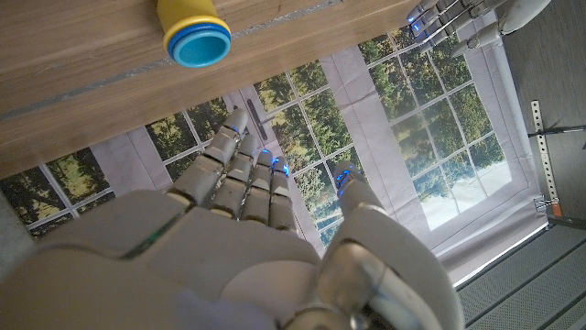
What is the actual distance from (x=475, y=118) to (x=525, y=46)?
1355 millimetres

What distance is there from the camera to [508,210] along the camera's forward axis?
786 millimetres

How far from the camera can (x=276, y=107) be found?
2.108 ft

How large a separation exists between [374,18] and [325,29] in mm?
169

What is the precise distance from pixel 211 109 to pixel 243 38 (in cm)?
27.9

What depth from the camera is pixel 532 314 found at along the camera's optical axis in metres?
1.124

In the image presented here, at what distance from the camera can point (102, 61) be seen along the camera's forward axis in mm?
292

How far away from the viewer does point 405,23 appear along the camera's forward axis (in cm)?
69.2

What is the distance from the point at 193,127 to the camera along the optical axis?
603 millimetres

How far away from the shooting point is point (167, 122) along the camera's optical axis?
591 millimetres

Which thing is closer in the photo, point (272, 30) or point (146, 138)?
point (272, 30)

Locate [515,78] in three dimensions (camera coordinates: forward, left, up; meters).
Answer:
(1.585, -1.691, 0.671)

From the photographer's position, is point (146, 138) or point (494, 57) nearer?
point (146, 138)

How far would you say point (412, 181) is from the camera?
0.725 meters

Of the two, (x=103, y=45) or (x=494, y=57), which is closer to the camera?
(x=103, y=45)

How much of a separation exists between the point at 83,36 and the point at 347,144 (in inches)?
24.19

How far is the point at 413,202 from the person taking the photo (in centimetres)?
72.7

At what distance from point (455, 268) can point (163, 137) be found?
106.1 cm

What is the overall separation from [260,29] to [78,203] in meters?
0.658

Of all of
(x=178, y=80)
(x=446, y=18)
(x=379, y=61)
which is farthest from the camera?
(x=379, y=61)

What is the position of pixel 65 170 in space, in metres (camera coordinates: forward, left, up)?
(0.558, 0.631, 0.003)

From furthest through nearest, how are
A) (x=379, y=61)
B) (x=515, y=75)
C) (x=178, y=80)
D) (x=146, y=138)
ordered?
(x=515, y=75), (x=379, y=61), (x=146, y=138), (x=178, y=80)

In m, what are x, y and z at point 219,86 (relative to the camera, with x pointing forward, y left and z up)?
(0.539, 0.204, 0.208)
